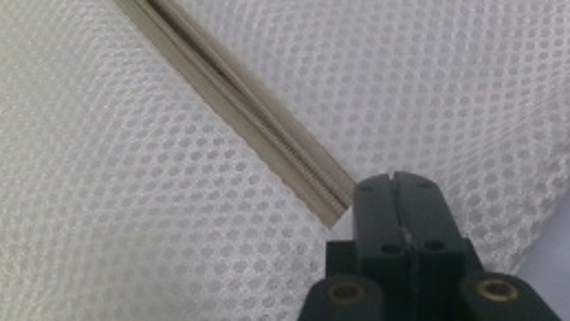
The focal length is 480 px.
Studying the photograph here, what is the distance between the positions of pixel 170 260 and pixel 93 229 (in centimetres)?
2.0

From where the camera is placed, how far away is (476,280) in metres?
0.067

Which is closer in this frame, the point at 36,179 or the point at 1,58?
the point at 36,179

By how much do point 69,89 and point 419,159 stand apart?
106 millimetres

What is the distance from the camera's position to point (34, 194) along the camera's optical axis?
122 mm

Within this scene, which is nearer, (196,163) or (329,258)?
(329,258)

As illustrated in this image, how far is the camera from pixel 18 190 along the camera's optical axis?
125 millimetres

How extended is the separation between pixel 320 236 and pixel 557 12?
100 millimetres

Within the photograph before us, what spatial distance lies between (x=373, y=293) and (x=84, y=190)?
0.258 ft

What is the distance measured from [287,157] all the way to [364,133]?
0.020 meters

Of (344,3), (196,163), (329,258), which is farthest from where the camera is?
(344,3)

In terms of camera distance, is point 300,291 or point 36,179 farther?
point 36,179

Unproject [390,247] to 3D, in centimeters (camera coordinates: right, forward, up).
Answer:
(1.7, 7.5, -1.4)

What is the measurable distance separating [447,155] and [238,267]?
0.052m

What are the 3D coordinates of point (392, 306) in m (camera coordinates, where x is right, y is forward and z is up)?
(0.017, 0.074, -0.023)

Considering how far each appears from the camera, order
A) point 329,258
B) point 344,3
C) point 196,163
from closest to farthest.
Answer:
1. point 329,258
2. point 196,163
3. point 344,3

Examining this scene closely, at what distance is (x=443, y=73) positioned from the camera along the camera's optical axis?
12.6 cm

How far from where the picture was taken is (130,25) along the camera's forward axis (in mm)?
173

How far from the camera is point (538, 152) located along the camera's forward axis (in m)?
0.093

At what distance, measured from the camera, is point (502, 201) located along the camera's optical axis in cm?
9.0

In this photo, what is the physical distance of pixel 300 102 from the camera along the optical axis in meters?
0.130

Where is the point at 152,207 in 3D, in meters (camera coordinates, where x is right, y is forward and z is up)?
(-0.028, 0.108, -0.010)

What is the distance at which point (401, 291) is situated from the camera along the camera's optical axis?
7.3cm
